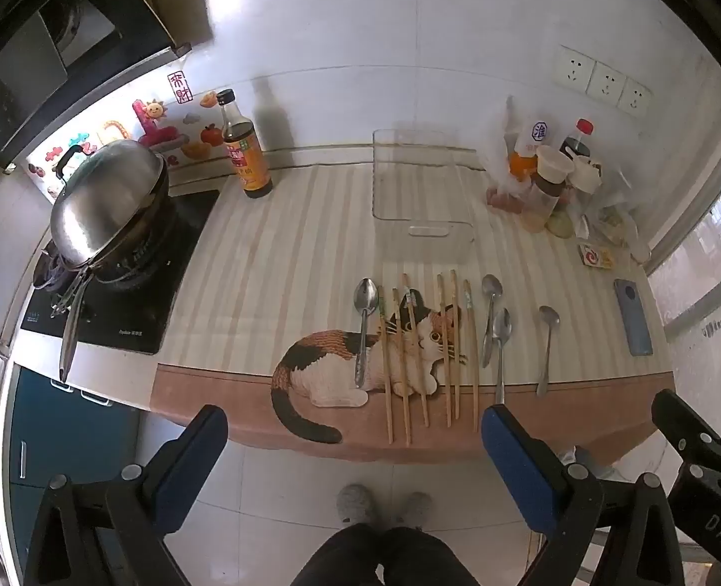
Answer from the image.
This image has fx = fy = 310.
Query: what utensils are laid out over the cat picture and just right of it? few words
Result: metal spoons and chopsticks
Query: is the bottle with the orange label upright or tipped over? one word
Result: upright
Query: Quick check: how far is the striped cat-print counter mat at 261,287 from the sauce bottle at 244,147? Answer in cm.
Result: 27.2 cm.
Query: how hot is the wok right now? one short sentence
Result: Can't tell the wok's temperature from a photo.
